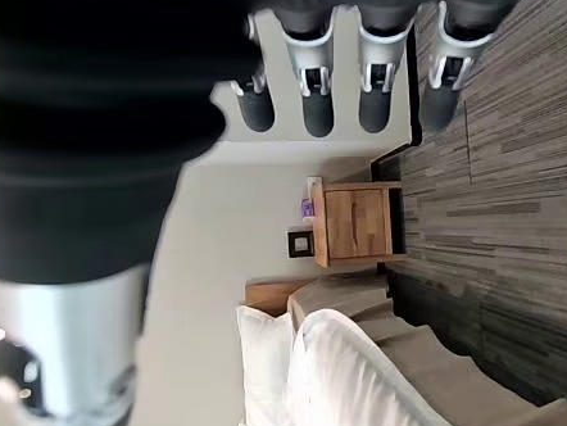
Which is the far one, pixel (69, 222) or pixel (241, 323)?
A) pixel (241, 323)
B) pixel (69, 222)
A

Which is the far one, pixel (123, 313) or pixel (37, 193)?
A) pixel (123, 313)
B) pixel (37, 193)
A

Which is the far one, pixel (470, 118) or pixel (353, 344)?
A) pixel (470, 118)
B) pixel (353, 344)
A

how far away is pixel (69, 89) from the camera in this shot
A) 6.5 cm
B) 3.8 cm
C) 11.3 cm
A

